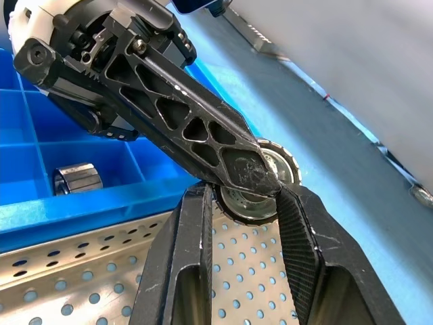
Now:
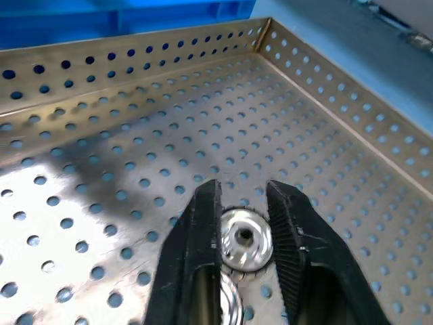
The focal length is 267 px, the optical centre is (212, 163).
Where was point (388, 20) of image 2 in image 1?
[395, 165]
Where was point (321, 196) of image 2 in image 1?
out of view
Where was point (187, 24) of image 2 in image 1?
hidden
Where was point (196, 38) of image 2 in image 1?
hidden
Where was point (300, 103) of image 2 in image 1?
hidden
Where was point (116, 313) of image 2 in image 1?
out of view
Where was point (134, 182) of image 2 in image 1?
out of view
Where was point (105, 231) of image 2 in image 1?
out of view
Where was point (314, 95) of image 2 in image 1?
hidden
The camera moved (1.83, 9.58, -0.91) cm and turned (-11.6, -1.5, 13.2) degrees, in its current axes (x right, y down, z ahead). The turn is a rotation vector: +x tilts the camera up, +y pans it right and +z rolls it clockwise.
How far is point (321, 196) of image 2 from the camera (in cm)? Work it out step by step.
Same point in image 1: out of view, so can't triangulate
Depth by eye ~ 19.2 cm
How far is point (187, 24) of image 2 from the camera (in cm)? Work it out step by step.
Same point in image 1: hidden, so can't triangulate
Depth by eye ~ 21.2 cm
